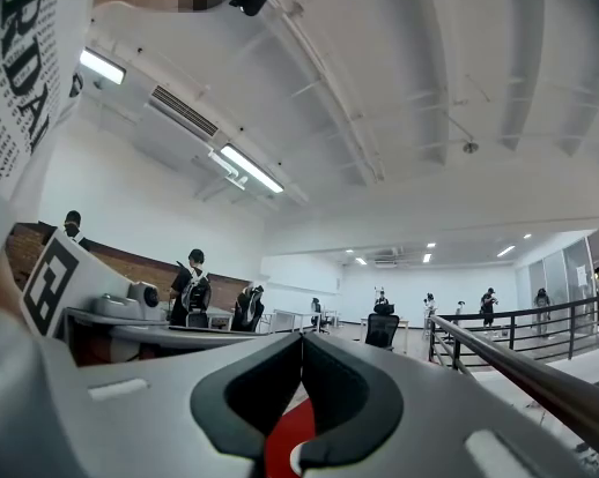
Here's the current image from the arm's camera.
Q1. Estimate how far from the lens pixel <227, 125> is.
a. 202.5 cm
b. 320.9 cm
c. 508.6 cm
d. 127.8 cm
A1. a

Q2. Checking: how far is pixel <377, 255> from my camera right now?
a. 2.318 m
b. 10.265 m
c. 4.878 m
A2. c

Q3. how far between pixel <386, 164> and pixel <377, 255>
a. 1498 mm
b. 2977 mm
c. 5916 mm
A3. b

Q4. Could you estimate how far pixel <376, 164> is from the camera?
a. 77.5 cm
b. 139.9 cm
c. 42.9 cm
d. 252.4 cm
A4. d

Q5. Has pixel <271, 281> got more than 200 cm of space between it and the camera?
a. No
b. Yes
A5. b

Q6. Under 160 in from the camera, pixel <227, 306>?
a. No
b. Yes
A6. b

